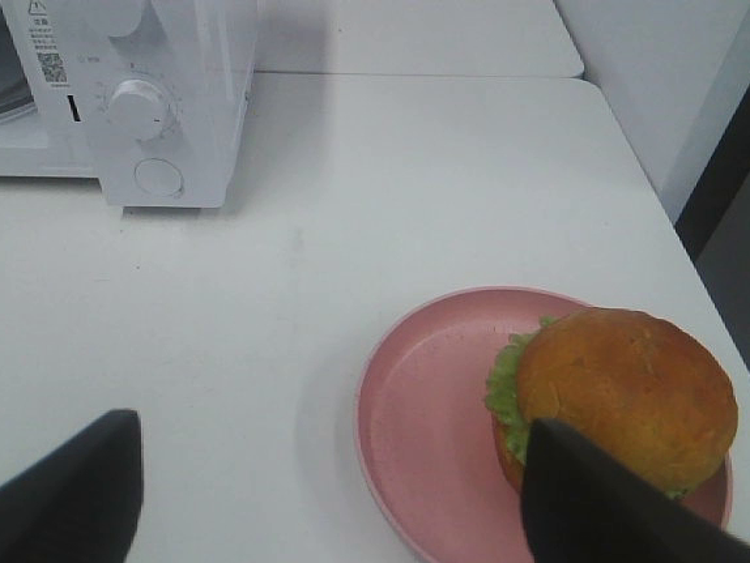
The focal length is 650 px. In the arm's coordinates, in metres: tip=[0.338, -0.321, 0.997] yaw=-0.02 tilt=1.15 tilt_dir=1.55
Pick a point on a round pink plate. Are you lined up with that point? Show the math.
Round pink plate: at (425, 446)
Going straight down, the gripper lands: below the picture
Offset right in the picture ≈ 0.056 m
Offset up in the picture ≈ 0.151 m
Picture right, in the arm's axes = (cos(yaw), sin(yaw)) = (cos(-0.02), sin(-0.02)) = (1.000, -0.020)
Picture up, in the arm's axes = (-sin(yaw), cos(yaw)) = (0.020, 1.000)
Move = offset right * picture right + offset up * picture up = 0.056 * (1.000, -0.020) + 0.151 * (0.020, 1.000) = (0.059, 0.150) m
Goal = tip + move = (0.338, -0.321) + (0.059, 0.150) = (0.397, -0.171) m
Length of the move = sqrt(0.059^2 + 0.150^2) = 0.161 m
Lined up (within 0.02 m)? 0.161 >= 0.02, so no
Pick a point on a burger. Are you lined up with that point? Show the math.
Burger: at (627, 393)
Going straight down, the gripper lands: below the picture
Offset right in the picture ≈ 0.136 m
Offset up in the picture ≈ 0.126 m
Picture right, in the arm's axes = (cos(yaw), sin(yaw)) = (cos(-0.02), sin(-0.02)) = (1.000, -0.020)
Picture up, in the arm's axes = (-sin(yaw), cos(yaw)) = (0.020, 1.000)
Move = offset right * picture right + offset up * picture up = 0.136 * (1.000, -0.020) + 0.126 * (0.020, 1.000) = (0.139, 0.123) m
Goal = tip + move = (0.338, -0.321) + (0.139, 0.123) = (0.477, -0.198) m
Length of the move = sqrt(0.139^2 + 0.123^2) = 0.186 m
Lined up (within 0.02 m)? 0.186 >= 0.02, so no
